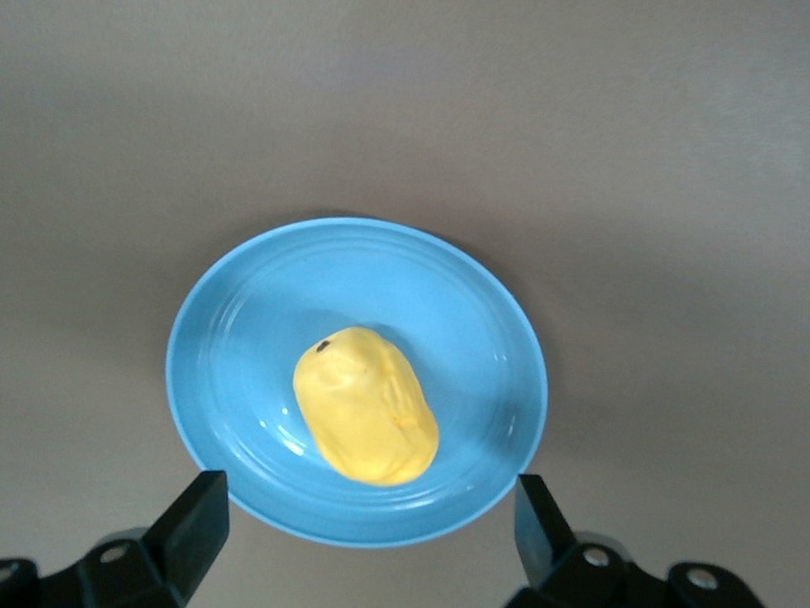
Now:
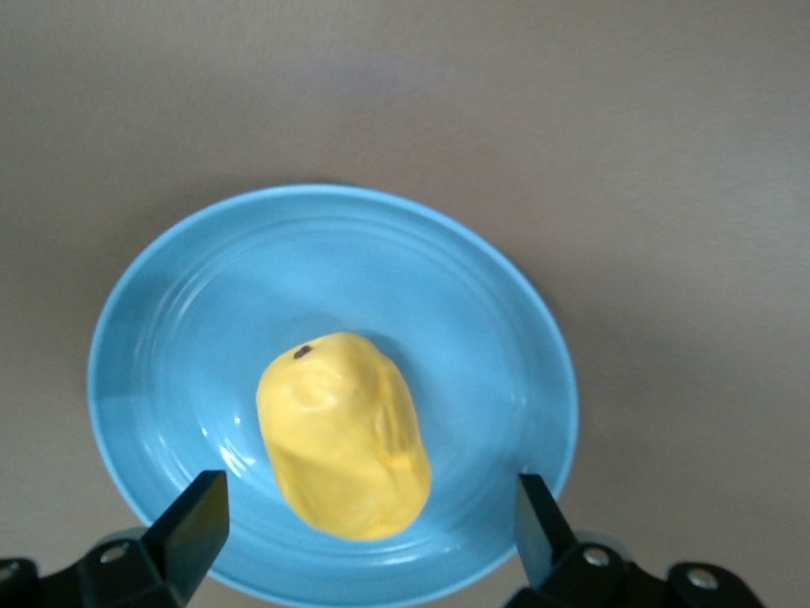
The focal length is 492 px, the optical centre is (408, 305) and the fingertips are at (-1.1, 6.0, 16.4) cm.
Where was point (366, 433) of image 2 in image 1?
[377, 401]
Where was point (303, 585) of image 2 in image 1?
[351, 528]
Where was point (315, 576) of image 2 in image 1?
[360, 521]
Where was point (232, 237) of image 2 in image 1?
[258, 265]
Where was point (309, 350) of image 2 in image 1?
[327, 344]
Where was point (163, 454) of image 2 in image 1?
[229, 437]
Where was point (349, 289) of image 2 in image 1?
[355, 292]
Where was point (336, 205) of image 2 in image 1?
[333, 230]
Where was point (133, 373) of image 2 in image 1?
[198, 377]
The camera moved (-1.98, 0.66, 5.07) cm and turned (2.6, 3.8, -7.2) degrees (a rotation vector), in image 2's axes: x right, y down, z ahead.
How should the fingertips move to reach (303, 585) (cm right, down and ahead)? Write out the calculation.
Match in image 1: (351, 528)
Lens distortion: small
Without the rotation = (351, 528) rotated by (-2.6, -3.8, 7.2) degrees = (286, 547)
Parallax in y = 547 − 585 = -38 px
Pixels from centre = 547 − 305 = 242 px
Depth = (focal length × move down − pixels from centre × move ahead) ÷ parallax = (492 × 0.66 − 242 × 5.07) ÷ (-38) = (324.72 − 1226.94) ÷ (-38) = -902.22 ÷ (-38) = 23.7 cm
Right of the camera ≈ -5.1 cm
Down from the camera ≈ 13.6 cm
Offset = (right, down, depth) − fingertips = (-5.1, 13.6, 23.7) − (-1.1, 6.0, 16.4) = (-4.0, 7.6, 7.3) cm
Between the fingers? no
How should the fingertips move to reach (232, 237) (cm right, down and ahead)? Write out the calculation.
Match in image 1: (258, 265)
Lens distortion: small
Without the rotation = (258, 265) rotated by (-2.6, -3.8, 7.2) degrees = (227, 266)
Parallax in y = 266 − 237 = 29 px
Pixels from centre = 266 − 305 = -39 px
Depth = (focal length × move down − pixels from centre × move ahead) ÷ parallax = (492 × 0.66 − (-39) × 5.07) ÷ 29 = (324.72 − (-197.73)) ÷ 29 = 522.45 ÷ 29 = 18.0 cm
Right of the camera = (x − centre x) × depth ÷ focal length = (232 − 408) × 18.0 ÷ 492 = -6.4 cm
Down from the camera = (y − centre y) × depth ÷ focal length = (237 − 305) × 18.0 ÷ 492 = -2.5 cm
Offset = (right, down, depth) − fingertips = (-6.4, -2.5, 18.0) − (-1.1, 6.0, 16.4) = (-5.3, -8.5, 1.6) cm
Between the fingers? no
